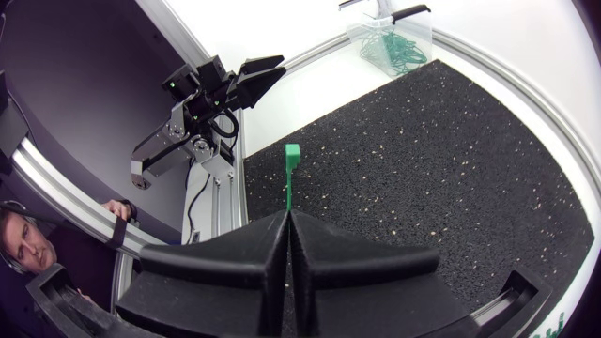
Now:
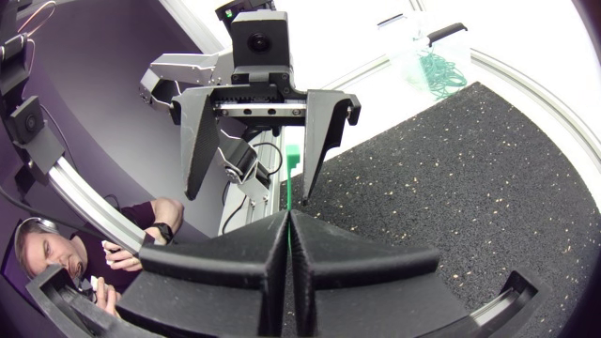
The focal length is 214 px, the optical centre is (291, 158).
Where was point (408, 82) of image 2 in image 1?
[367, 59]
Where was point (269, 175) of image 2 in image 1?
[231, 150]
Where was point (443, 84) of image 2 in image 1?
[403, 61]
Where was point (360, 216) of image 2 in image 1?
[330, 184]
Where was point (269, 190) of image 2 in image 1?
[233, 166]
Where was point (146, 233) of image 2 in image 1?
[116, 216]
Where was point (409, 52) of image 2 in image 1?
[370, 31]
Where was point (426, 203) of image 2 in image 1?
[395, 167]
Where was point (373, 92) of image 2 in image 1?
[333, 69]
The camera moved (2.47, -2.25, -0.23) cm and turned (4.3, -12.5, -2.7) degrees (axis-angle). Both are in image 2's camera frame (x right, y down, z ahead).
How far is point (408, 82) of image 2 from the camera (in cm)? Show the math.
In image 1: (367, 59)
Lens distortion: too large to triangulate
Estimated depth ≈ 52.5 cm
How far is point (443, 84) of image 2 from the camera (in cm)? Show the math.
In image 1: (403, 61)
Lens distortion: too large to triangulate
Estimated depth ≈ 38.3 cm
